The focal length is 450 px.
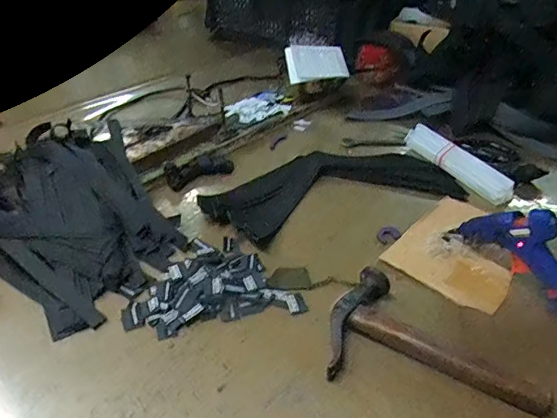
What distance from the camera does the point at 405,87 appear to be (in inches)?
34.37

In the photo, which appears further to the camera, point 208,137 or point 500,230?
point 208,137

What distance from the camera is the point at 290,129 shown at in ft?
2.570

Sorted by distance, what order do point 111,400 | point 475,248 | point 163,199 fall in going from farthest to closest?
point 163,199 → point 475,248 → point 111,400

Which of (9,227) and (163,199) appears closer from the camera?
(9,227)

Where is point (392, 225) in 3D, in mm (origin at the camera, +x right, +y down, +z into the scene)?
(141, 21, 559)

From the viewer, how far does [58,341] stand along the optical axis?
0.420 meters

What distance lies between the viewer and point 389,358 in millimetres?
410

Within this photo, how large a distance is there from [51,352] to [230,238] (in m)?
0.220

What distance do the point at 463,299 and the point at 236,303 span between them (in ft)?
0.761

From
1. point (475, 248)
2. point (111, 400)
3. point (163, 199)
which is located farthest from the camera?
point (163, 199)

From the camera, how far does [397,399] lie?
15.03 inches

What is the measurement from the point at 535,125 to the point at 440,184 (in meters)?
0.251

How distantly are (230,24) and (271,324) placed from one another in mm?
925

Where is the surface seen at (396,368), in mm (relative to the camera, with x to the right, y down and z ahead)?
(105, 142, 403)

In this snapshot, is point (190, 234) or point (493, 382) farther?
point (190, 234)

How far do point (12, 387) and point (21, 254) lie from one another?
15.0cm

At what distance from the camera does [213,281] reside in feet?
1.527

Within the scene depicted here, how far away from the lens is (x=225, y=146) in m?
0.702

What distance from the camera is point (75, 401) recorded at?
37.2 cm

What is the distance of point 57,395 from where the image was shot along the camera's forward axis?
14.83 inches

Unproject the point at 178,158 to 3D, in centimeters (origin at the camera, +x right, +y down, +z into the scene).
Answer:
(-14.6, -7.3, 65.9)

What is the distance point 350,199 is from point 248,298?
21.5 cm
